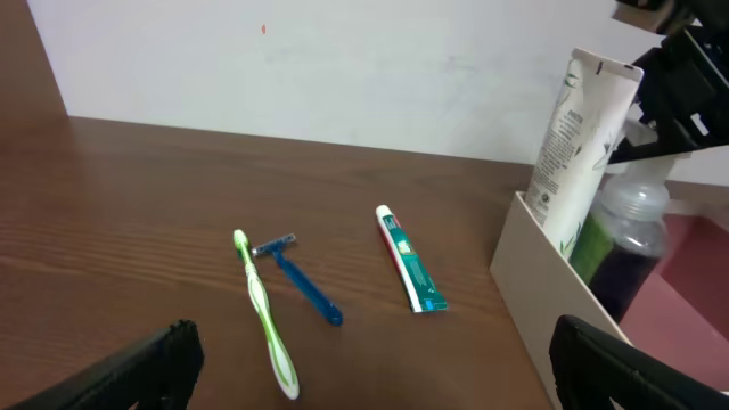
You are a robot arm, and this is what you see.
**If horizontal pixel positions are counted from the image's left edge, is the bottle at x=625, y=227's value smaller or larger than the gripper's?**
larger

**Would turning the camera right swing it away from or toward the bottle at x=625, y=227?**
toward

